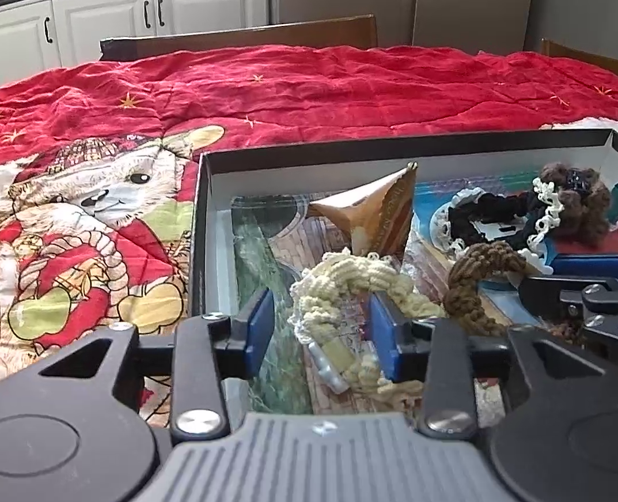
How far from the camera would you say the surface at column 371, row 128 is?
approximately 34.4 centimetres
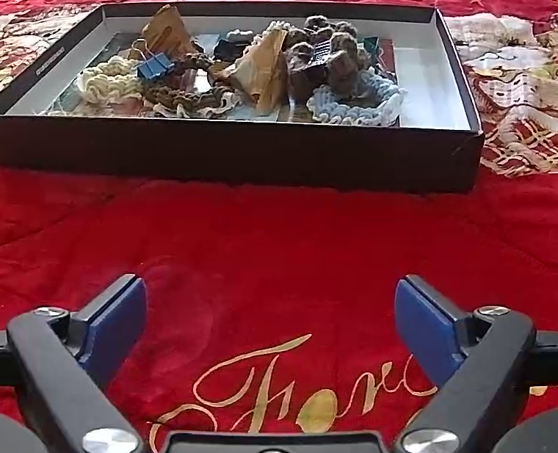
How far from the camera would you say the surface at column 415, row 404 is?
approximately 20.9 centimetres
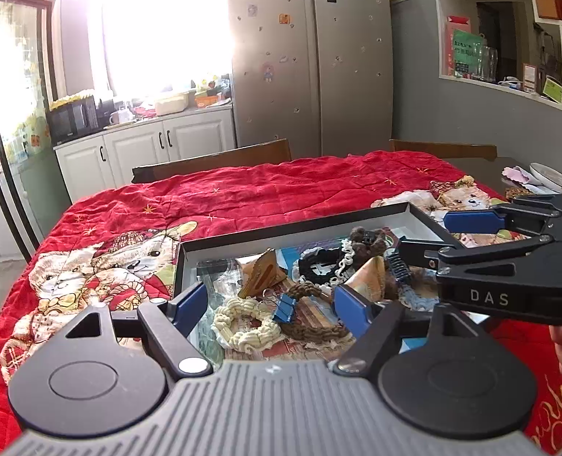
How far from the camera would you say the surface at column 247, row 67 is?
approximately 118.2 centimetres
